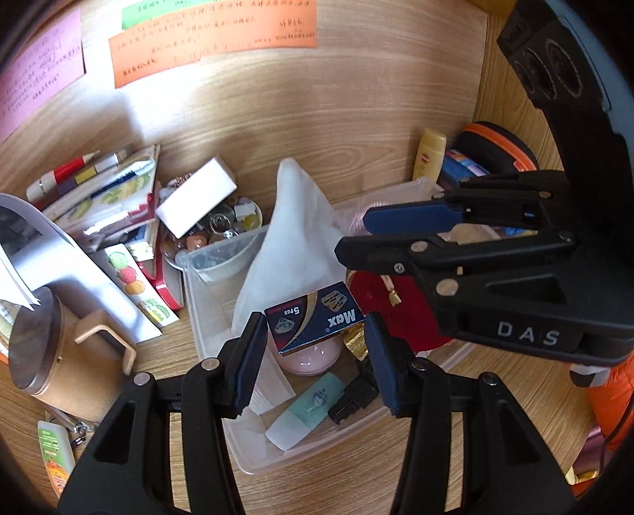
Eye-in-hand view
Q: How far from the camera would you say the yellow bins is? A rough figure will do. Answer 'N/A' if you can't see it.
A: N/A
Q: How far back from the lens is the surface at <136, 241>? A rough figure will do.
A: 0.15 meters
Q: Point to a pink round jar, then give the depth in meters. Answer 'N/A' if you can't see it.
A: <313, 357>, 0.16 meters
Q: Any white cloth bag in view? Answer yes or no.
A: yes
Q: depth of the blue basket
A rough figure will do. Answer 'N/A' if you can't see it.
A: N/A
